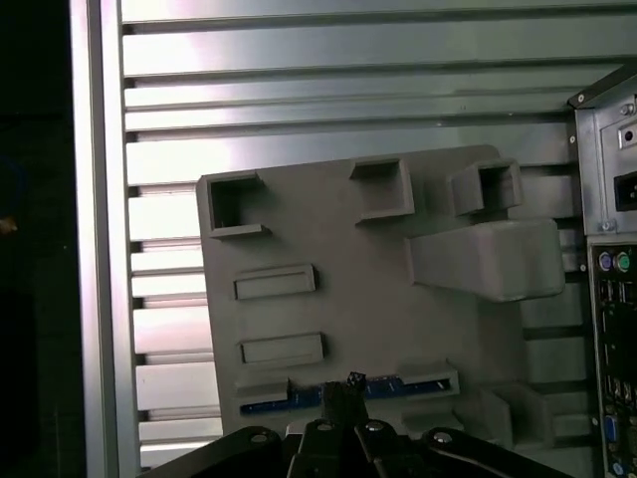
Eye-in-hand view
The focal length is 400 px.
[request] the depth at the point at x=378, y=412?
[reply] I'd estimate 11in.
[request] What depth would a depth sensor at the camera report for the point at x=91, y=382?
[reply] The camera is 11in from the point at x=91, y=382.
[request] Depth check: is the point at x=581, y=440 in front of the point at x=40, y=421 from the camera's point of view?
[reply] Yes.
[request] What is the distance between the camera and the point at x=598, y=439?
[reply] I'd say 11in.
